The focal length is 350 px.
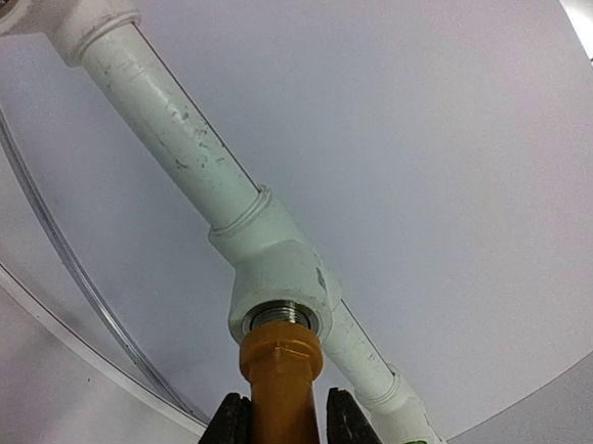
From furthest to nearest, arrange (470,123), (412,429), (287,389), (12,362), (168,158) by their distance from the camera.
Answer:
(470,123) → (12,362) → (412,429) → (168,158) → (287,389)

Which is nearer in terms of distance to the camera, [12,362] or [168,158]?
[168,158]

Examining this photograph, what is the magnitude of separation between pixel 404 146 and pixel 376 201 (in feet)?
0.278

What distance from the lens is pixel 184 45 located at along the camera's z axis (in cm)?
45.1

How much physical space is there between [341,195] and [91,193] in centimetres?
39.7

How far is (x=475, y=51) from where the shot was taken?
42.4cm

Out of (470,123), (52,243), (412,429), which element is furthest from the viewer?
(52,243)

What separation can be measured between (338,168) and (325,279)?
35.7 centimetres

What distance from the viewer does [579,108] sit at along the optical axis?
0.424 metres

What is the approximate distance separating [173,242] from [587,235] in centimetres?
68.7

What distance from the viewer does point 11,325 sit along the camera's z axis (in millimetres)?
334

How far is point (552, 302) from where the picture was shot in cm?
49.1

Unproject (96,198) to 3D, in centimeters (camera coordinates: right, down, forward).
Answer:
(-32.4, -3.9, 51.0)

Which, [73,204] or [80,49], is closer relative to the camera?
[80,49]

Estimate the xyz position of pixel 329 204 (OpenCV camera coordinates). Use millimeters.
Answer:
(45, -25, 487)

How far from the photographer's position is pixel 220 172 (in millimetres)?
124

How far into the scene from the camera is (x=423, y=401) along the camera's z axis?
1.796 feet

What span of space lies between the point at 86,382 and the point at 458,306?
56.6 centimetres

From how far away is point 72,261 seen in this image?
20.13 inches

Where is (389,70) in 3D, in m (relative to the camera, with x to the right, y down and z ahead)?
(0.128, -0.207, 0.441)

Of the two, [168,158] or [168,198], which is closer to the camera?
[168,158]

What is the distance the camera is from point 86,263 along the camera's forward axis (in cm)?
53.5

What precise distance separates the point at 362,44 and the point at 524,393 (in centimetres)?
68.1
